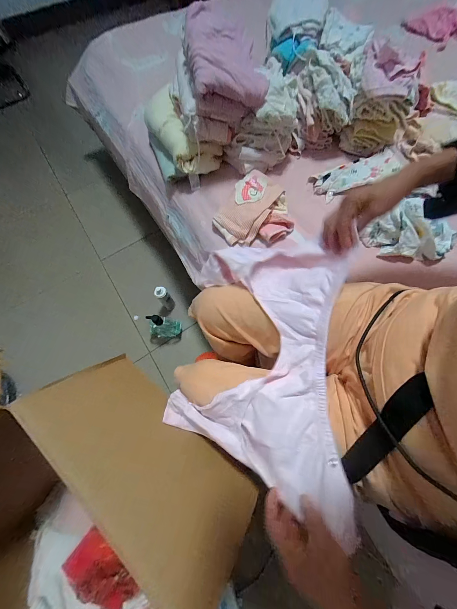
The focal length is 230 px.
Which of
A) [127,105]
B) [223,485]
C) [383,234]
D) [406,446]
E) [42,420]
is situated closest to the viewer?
[406,446]

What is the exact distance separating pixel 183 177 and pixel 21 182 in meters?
1.510

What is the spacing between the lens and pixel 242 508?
37.7 cm

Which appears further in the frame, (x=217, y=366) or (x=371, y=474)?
(x=217, y=366)

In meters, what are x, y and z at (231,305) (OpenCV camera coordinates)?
(0.006, 0.002, 0.428)

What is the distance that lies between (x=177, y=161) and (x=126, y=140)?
36.4 centimetres

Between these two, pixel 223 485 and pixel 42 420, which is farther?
pixel 223 485

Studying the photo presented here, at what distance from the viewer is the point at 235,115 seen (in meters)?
0.505

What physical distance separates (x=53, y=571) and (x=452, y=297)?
0.926 metres

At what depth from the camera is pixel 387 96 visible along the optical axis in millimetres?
483

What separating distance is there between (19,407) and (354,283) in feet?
1.840

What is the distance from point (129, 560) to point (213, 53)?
80.0 cm

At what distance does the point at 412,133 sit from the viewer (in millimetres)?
613

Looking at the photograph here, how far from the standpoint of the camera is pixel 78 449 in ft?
1.093

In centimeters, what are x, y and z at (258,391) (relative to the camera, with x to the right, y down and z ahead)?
(4.6, 13.4, 36.6)

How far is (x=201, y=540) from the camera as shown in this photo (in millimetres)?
329

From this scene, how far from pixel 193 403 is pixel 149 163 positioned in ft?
2.277

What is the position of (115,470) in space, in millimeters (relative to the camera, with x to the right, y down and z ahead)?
(-157, 231, 336)

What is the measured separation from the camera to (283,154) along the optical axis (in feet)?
1.906

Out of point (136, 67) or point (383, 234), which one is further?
point (136, 67)

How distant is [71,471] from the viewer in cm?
31.3

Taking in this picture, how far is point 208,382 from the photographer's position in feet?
1.358

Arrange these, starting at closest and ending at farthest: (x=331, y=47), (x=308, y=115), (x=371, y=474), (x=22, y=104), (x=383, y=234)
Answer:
(x=371, y=474)
(x=383, y=234)
(x=308, y=115)
(x=331, y=47)
(x=22, y=104)
